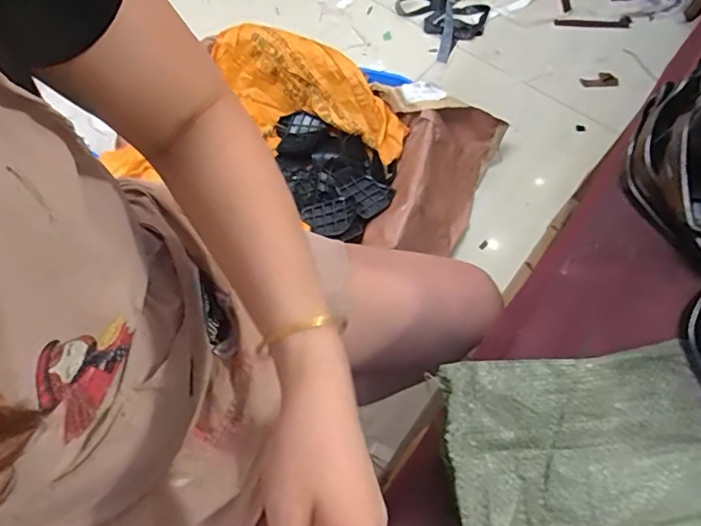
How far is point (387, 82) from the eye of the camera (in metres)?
1.131

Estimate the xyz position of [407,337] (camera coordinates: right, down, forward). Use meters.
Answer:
(0.068, 0.088, 0.586)

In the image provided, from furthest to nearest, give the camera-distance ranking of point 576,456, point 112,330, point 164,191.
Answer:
point 164,191 > point 576,456 > point 112,330

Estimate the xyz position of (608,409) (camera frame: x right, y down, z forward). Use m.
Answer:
(0.181, 0.102, 0.342)

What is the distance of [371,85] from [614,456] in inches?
38.86

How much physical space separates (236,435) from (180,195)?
23.4cm

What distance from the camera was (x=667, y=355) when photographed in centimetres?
35.5

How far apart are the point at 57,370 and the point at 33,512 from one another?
0.123m

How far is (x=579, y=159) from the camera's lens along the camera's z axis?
48.37 inches

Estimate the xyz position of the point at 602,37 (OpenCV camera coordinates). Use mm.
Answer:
(742, -662, 1401)

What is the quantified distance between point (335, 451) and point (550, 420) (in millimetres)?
160

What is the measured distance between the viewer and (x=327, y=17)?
145.8 centimetres

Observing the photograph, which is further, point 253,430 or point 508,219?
point 508,219

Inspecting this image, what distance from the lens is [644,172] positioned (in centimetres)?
38.9

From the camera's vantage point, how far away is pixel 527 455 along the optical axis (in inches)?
12.77

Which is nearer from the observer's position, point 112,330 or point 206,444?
point 112,330

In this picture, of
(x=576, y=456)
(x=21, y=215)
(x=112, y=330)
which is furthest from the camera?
(x=576, y=456)

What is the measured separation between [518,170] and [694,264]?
0.933m

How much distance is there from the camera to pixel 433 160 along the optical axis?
3.605 feet

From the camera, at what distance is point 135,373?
0.343m

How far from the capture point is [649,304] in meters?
0.366

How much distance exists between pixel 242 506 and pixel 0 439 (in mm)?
314

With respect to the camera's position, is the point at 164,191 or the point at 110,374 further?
the point at 164,191
